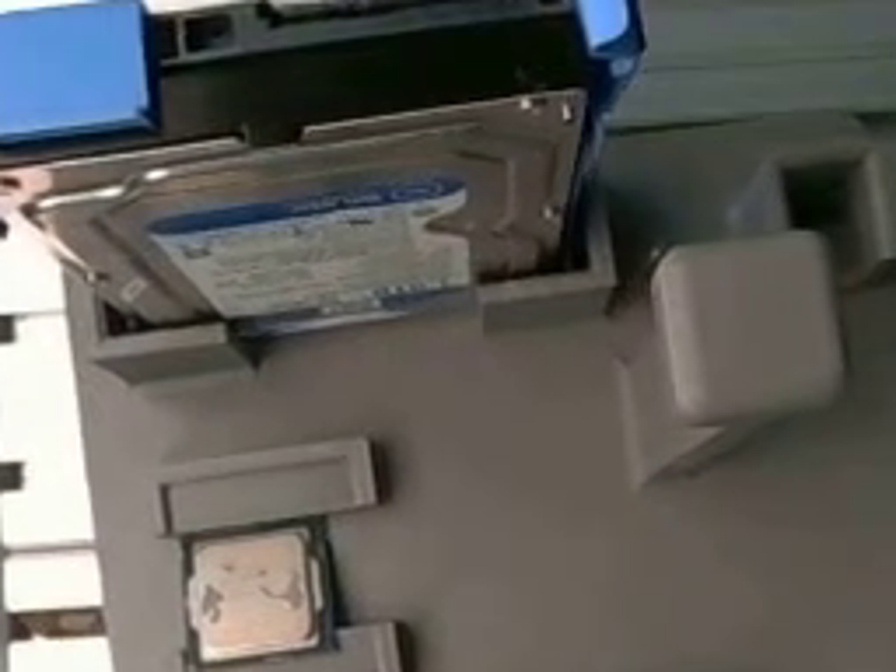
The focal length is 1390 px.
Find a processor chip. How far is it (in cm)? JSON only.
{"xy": [253, 593], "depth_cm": 35.1}
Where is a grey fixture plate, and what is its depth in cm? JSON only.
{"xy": [516, 593], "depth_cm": 36.1}
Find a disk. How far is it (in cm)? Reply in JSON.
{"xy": [281, 169], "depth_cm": 23.1}
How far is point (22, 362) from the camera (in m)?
0.369
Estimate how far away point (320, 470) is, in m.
0.353
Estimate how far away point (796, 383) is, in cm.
22.6
